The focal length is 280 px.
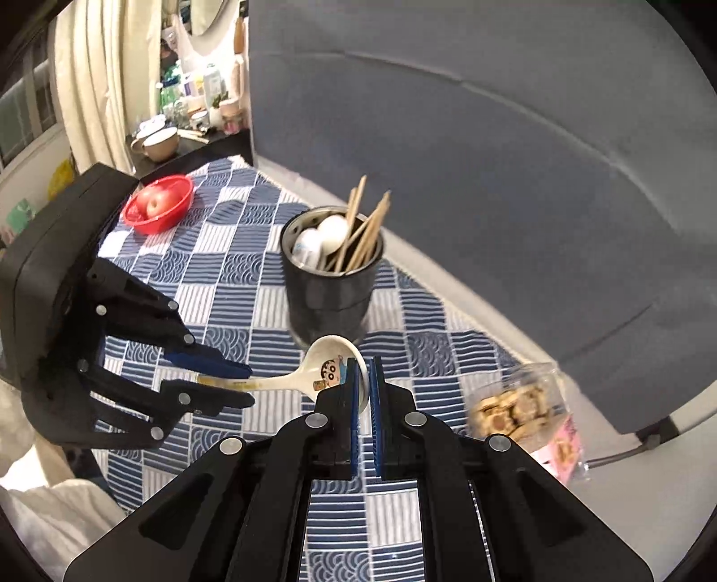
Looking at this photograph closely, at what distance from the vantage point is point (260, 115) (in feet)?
1.900

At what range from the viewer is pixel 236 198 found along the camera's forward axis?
533 millimetres

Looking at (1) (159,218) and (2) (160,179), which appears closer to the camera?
(1) (159,218)

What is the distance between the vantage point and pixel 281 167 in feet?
2.135

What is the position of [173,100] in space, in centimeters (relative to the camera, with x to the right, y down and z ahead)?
(-73.5, -79.0, 70.1)

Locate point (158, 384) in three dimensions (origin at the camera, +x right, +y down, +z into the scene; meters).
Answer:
(-0.282, 0.124, 0.303)

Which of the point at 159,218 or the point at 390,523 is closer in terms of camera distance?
the point at 390,523

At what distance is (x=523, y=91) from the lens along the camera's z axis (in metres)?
0.205

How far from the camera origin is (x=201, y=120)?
2.098 feet

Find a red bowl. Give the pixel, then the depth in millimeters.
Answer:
[159,210], 426 millimeters

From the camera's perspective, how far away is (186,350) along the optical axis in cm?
14.7

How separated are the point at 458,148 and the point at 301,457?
0.383m

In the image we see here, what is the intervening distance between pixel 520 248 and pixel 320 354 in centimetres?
33.1

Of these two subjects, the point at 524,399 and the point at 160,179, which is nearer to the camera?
the point at 524,399

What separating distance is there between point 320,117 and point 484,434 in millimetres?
594

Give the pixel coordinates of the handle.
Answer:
(269, 383)

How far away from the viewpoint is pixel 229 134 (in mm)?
630

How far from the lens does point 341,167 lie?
0.501m

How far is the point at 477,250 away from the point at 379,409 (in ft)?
1.224
